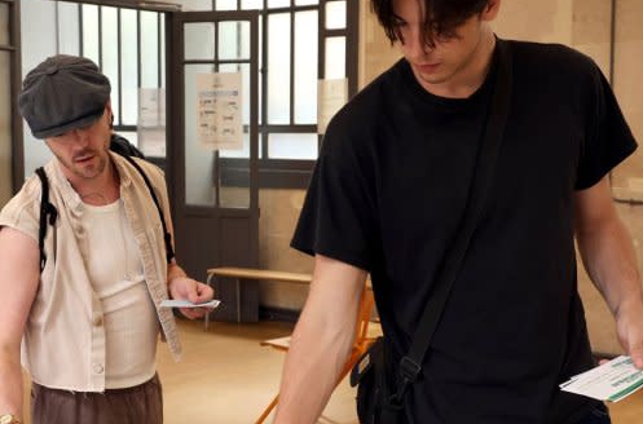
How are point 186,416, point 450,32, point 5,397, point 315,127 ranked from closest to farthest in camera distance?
point 450,32 → point 5,397 → point 186,416 → point 315,127

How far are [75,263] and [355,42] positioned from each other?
19.8 ft

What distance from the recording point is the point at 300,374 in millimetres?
1693

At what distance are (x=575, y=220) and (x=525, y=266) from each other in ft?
0.97

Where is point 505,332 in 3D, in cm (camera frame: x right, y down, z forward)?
(30, 20, 167)

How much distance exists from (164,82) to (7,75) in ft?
6.05

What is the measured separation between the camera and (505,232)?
1.68 m

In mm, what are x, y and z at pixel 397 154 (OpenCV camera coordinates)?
(125, -94, 1693)

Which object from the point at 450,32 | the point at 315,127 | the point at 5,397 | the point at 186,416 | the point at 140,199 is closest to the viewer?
the point at 450,32

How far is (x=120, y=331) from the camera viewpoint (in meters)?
2.40

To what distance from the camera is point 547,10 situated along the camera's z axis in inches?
269

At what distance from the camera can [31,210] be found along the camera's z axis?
2265mm

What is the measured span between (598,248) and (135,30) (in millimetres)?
8046

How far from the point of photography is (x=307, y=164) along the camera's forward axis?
8.50 meters

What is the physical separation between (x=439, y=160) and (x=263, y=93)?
733cm

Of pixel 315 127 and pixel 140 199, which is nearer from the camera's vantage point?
pixel 140 199

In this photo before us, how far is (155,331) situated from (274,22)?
21.7 ft

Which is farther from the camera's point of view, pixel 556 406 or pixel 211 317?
pixel 211 317

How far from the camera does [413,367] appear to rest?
1.71 metres

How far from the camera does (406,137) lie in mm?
1694

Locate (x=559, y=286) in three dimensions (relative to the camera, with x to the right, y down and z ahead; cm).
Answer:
(40, 12, 172)

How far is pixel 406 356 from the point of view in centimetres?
172

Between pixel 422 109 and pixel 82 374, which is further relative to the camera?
pixel 82 374
